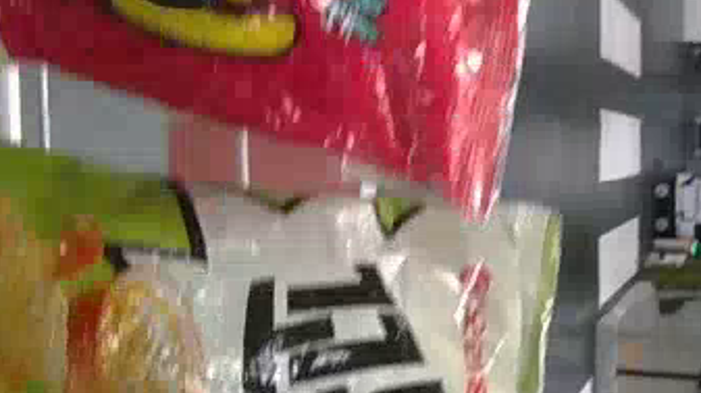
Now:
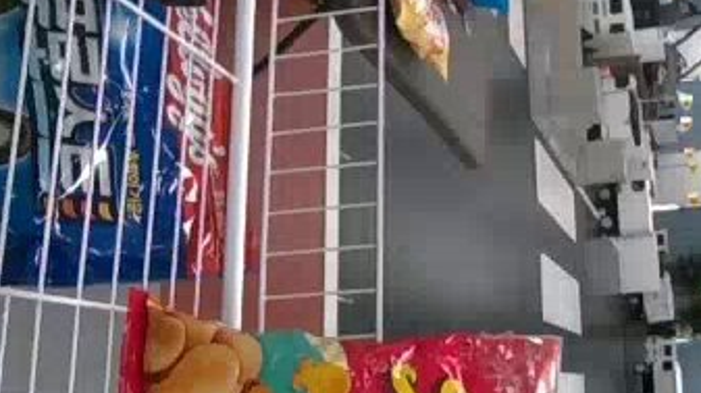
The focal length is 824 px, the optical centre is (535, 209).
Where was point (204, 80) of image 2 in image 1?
out of view
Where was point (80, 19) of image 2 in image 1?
out of view
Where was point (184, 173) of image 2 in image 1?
out of view
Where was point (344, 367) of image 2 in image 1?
out of view
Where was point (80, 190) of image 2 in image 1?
out of view
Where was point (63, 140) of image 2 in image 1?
out of view
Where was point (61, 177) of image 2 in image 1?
out of view
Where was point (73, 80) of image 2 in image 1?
out of view
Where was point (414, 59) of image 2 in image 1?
out of view
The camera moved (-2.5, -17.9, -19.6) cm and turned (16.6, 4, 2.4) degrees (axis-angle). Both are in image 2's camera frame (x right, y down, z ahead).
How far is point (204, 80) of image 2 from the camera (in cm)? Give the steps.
Same point in image 1: out of view, so can't triangulate
Estimated depth: about 51.3 cm
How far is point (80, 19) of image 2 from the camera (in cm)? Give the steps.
Same point in image 1: out of view, so can't triangulate
Estimated depth: about 45.5 cm
